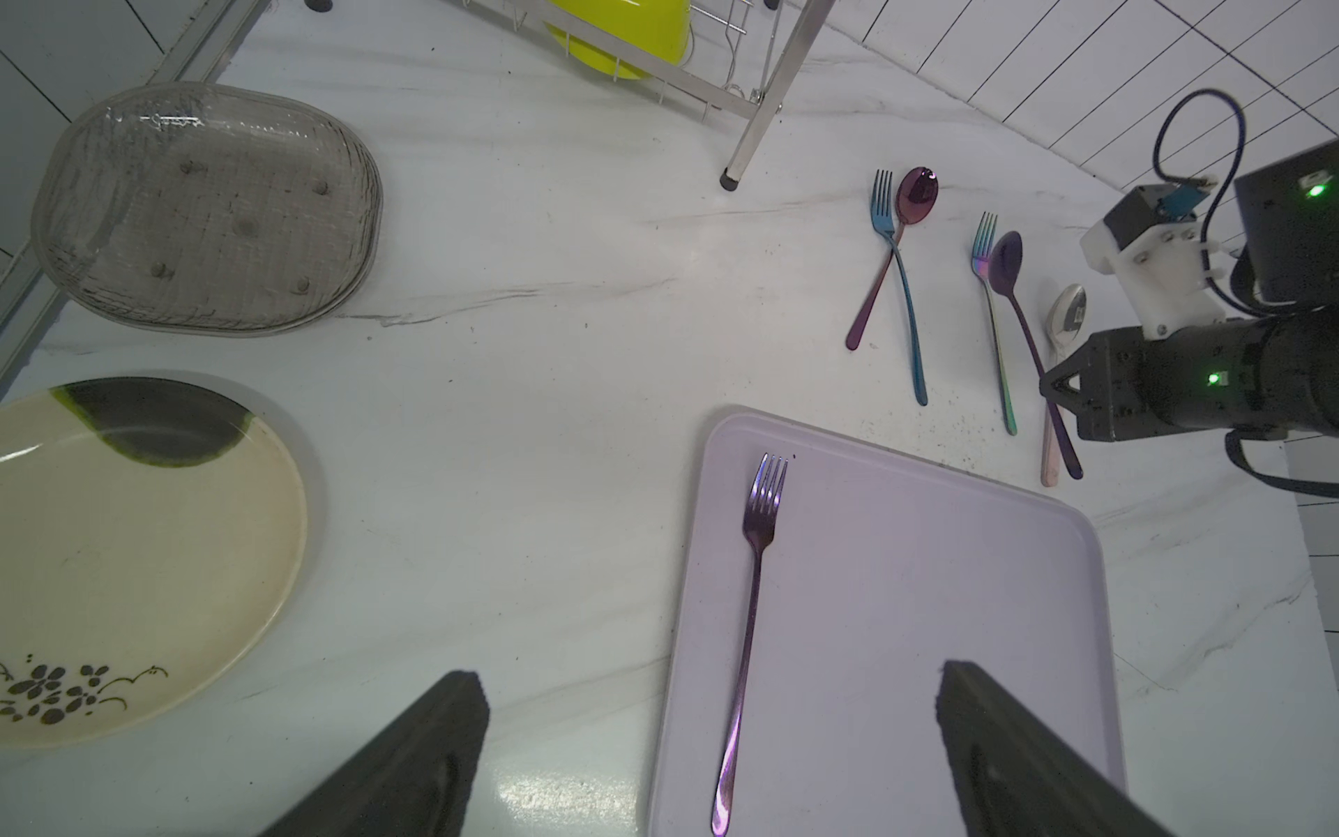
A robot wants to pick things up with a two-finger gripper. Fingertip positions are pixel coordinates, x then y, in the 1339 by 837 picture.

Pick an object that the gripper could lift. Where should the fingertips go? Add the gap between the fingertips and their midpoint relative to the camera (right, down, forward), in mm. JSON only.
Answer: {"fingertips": [[888, 177], [928, 228]], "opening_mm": 60, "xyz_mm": [217, -193, 450]}

